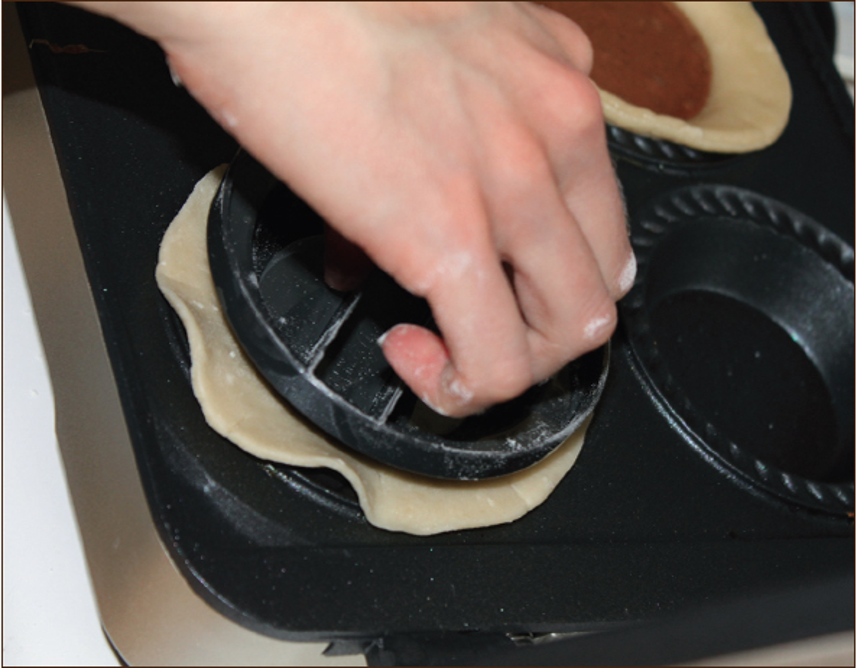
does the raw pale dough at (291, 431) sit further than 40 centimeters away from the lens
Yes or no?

No.

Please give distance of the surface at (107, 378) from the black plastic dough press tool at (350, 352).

The surface at (107, 378) and the black plastic dough press tool at (350, 352) are 6.7 centimeters apart.

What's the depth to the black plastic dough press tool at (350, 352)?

The black plastic dough press tool at (350, 352) sits 35.0 centimeters from the camera.

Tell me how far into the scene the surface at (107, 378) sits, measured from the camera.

The camera sees the surface at (107, 378) at a depth of 31.4 centimeters.

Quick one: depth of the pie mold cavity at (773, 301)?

The z-distance from the camera to the pie mold cavity at (773, 301) is 44.0 centimeters.

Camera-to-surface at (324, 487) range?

From the lens, the surface at (324, 487) is about 32.7 centimeters away.

